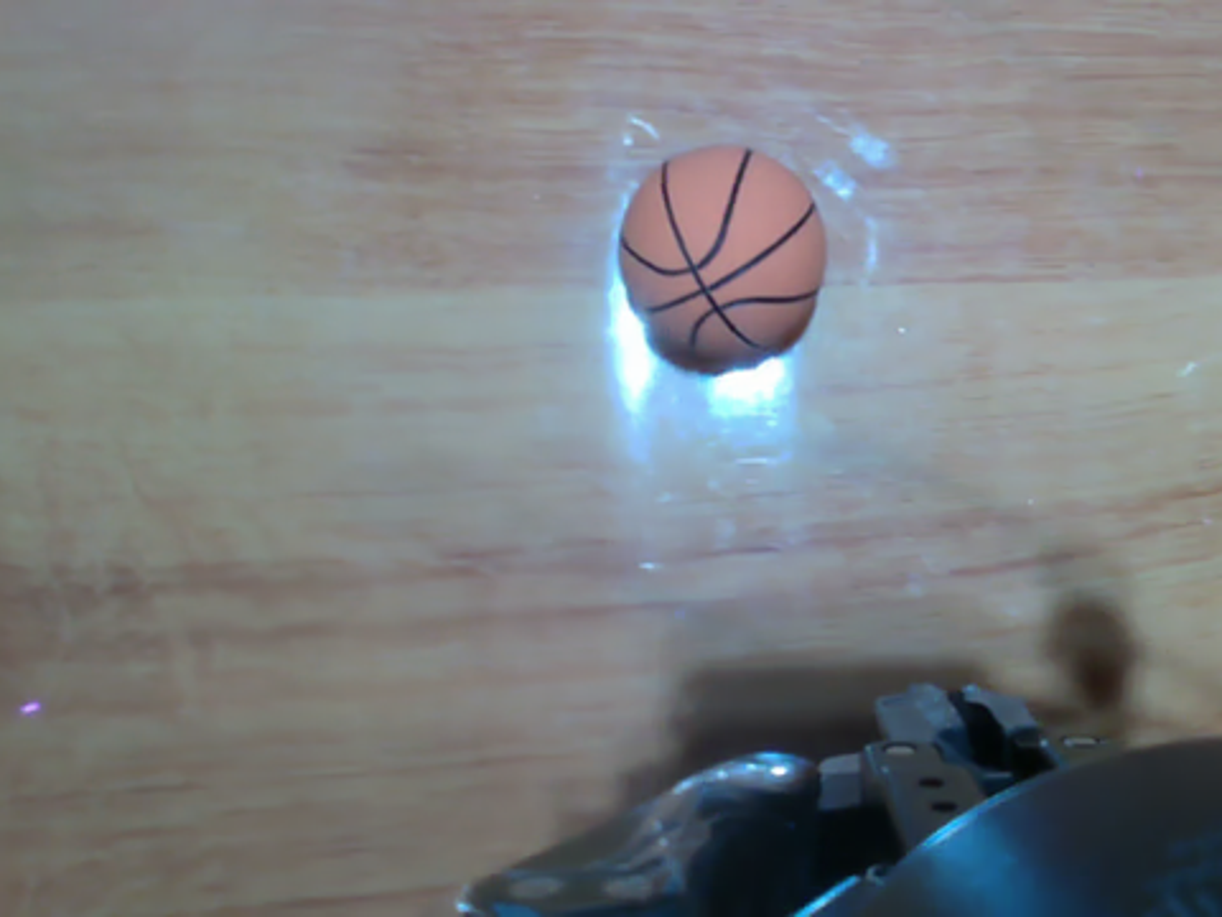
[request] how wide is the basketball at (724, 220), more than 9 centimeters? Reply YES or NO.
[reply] NO
